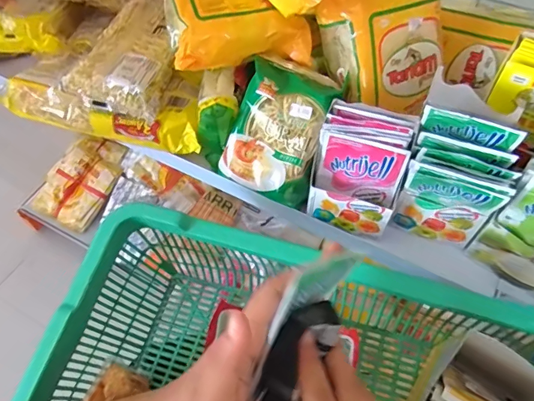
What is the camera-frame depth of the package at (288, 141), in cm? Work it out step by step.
Edges: (302, 67), (257, 192)
Physical span across the line of sight: about 13.8 cm
Span in pixels = sqrt((302 - 257)^2 + (192 - 67)^2) = 133 px
Focal length: about 430 px
Depth = focal length * physical span / span in pixels = 430 * 13.8 / 133 = 44.6 cm
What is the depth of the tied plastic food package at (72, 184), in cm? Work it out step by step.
Edges: (112, 141), (63, 226)
Physical span across the line of sight: about 22.0 cm
Span in pixels = sqrt((112 - 63)^2 + (226 - 141)^2) = 98 px
Depth = focal length * physical span / span in pixels = 430 * 22.0 / 98 = 96.5 cm
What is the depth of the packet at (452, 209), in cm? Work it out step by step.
Edges: (408, 168), (510, 199)
Physical span across the line of sight: about 9.9 cm
Span in pixels = sqrt((510 - 408)^2 + (199 - 168)^2) = 107 px
Depth = focal length * physical span / span in pixels = 430 * 9.9 / 107 = 39.8 cm
